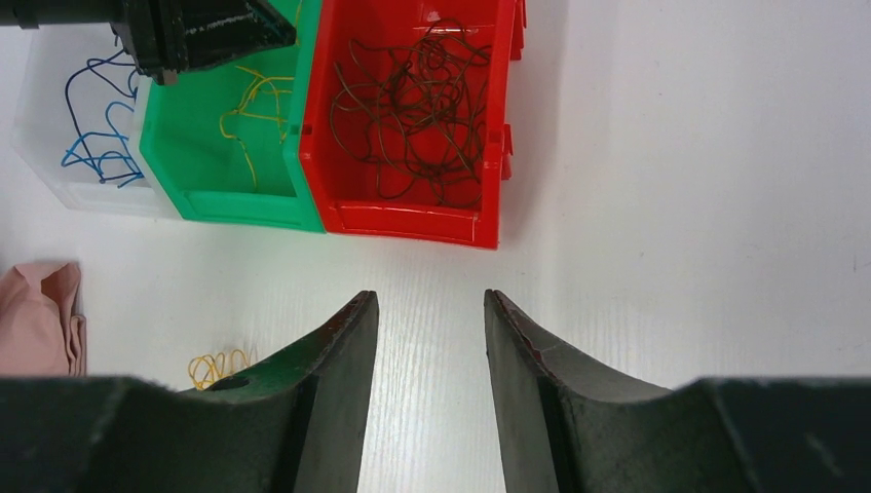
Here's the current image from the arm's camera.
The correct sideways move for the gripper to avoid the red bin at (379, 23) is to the right.
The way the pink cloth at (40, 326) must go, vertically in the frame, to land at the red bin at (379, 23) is up.
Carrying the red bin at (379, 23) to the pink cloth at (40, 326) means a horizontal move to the left in the frame.
